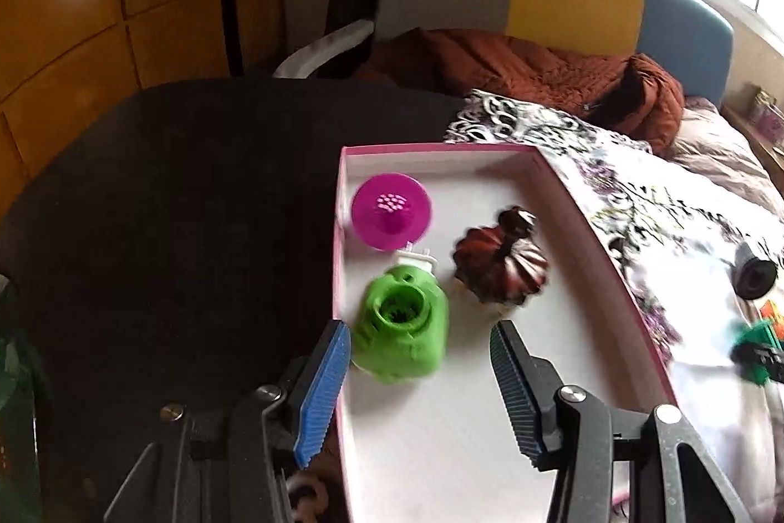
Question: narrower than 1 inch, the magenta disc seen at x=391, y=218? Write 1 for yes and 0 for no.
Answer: 0

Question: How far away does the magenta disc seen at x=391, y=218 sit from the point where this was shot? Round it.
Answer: 24 centimetres

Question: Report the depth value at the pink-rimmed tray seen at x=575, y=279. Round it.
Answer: 24 centimetres

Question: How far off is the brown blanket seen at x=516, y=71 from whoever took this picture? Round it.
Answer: 65 centimetres

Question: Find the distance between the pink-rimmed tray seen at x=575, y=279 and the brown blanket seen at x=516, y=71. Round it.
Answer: 57 centimetres

